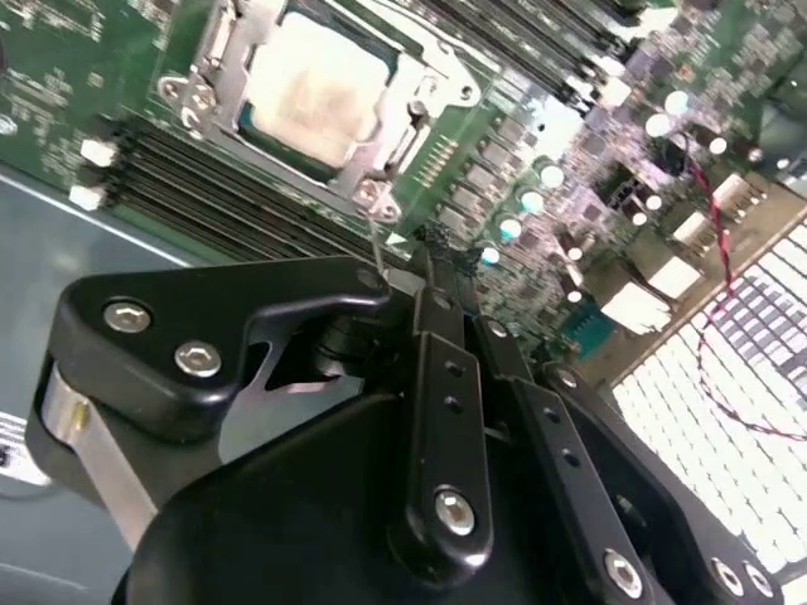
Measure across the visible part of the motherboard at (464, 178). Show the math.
Actual size ≈ 28.9 cm
Edge pixels: (38, 178), (795, 178)
Size in the image = 795 - 38 = 757 px
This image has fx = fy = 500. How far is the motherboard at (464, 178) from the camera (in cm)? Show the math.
Distance from the camera = focal length · actual size / size in the image = 500 · 28.9 / 757 = 19.1 cm
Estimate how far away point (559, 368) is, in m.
0.122
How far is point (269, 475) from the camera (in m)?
0.063
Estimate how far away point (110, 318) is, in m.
0.070
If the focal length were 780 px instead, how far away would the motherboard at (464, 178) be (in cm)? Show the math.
Distance from the camera = focal length · actual size / size in the image = 780 · 28.9 / 757 = 29.8 cm
